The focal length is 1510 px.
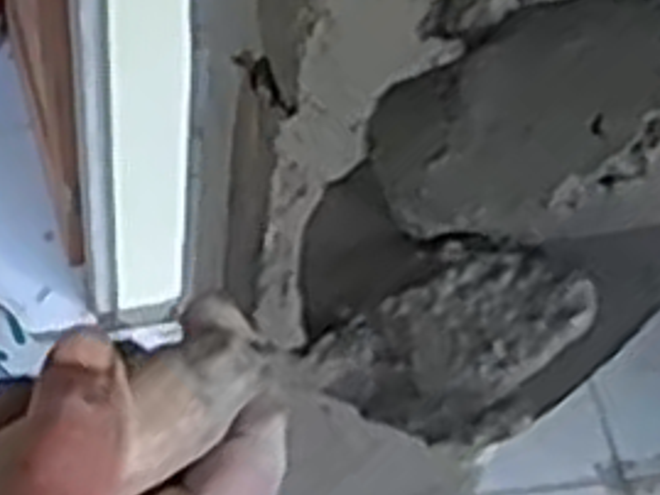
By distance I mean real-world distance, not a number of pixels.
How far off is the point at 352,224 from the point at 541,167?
7.0 cm

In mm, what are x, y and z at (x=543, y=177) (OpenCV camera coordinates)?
(53, -18, 403)

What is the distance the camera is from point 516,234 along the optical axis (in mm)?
416

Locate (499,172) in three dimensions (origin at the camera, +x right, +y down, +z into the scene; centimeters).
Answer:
(4.3, -1.9, 40.7)

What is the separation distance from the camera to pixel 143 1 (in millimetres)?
2079

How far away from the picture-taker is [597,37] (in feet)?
1.33

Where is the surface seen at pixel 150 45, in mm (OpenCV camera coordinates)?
(-247, -282, 2097)

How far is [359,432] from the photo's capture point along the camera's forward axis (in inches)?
46.50

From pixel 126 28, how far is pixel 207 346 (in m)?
1.77

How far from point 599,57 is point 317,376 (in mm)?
113

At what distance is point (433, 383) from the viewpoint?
1.392ft

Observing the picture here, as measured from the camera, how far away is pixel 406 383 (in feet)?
1.40

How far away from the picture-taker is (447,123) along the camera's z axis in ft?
1.36

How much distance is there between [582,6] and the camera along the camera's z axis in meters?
0.41

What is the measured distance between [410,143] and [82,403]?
11.9 centimetres

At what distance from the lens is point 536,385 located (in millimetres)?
417
